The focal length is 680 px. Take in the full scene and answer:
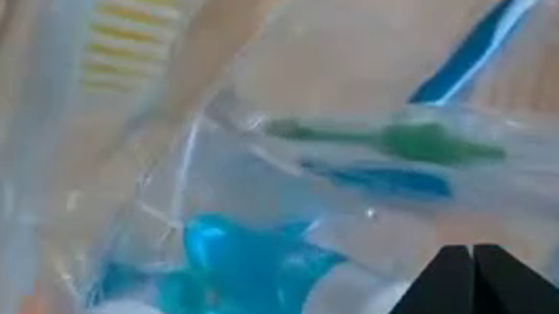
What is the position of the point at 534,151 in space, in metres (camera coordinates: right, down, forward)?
(0.112, -0.002, 0.284)

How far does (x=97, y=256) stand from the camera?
9.18 inches

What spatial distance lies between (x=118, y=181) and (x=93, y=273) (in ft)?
0.108

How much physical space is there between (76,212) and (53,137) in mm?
28

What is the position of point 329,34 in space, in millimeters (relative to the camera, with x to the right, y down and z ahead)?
(22, -52, 291)

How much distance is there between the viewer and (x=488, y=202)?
0.894 ft

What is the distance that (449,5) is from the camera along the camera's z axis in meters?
0.314

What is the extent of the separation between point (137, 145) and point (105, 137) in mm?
11

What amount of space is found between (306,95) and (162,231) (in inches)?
3.14

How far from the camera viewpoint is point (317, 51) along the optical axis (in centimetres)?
28.7

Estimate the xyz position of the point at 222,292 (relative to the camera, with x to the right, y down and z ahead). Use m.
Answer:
(-0.017, 0.044, 0.228)

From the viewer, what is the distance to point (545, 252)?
27.0 centimetres

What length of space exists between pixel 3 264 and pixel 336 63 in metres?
0.142

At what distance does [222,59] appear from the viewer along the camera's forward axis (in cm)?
27.4

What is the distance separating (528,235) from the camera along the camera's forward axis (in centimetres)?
27.1

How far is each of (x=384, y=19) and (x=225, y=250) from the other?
13.1 centimetres

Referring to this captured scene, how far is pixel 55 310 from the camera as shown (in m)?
0.224

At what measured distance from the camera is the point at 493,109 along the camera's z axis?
293 millimetres
